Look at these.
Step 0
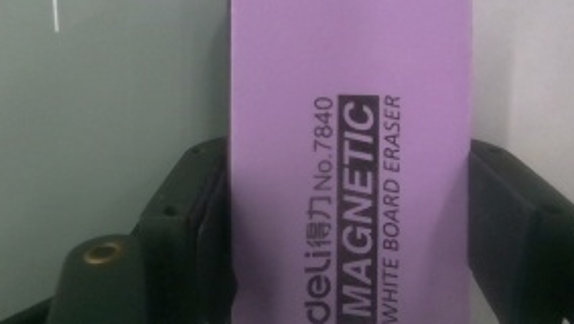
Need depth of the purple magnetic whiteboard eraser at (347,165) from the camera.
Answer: Roughly 77mm
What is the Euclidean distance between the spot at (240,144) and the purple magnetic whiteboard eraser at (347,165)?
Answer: Roughly 19mm
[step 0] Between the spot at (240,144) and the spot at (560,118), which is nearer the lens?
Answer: The spot at (240,144)
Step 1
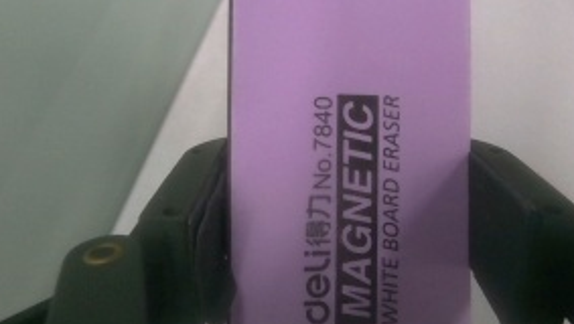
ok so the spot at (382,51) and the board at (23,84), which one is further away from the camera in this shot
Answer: The board at (23,84)
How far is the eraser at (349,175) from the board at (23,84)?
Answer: Roughly 89mm
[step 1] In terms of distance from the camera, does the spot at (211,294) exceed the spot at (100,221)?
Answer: Nope
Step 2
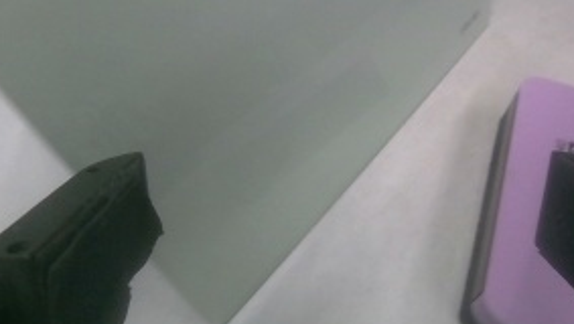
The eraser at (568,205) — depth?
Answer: Roughly 83mm
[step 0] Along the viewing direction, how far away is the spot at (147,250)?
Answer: Roughly 67mm
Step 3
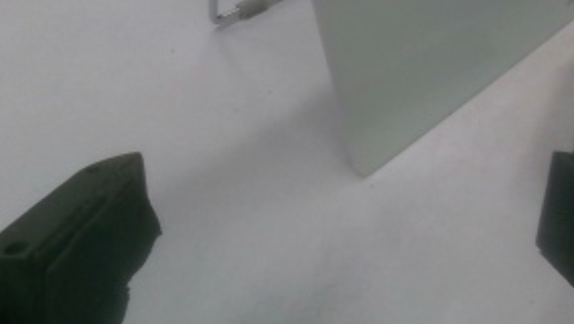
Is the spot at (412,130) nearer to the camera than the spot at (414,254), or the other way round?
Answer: The spot at (414,254)
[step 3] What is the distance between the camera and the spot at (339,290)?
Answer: Roughly 165mm
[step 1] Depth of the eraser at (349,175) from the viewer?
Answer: Roughly 77mm
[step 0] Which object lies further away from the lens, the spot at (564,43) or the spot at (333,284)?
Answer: The spot at (564,43)
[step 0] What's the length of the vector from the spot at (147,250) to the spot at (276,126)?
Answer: Roughly 29mm
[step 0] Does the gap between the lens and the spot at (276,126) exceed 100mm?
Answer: Nope
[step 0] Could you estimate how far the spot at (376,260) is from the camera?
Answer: Roughly 78mm
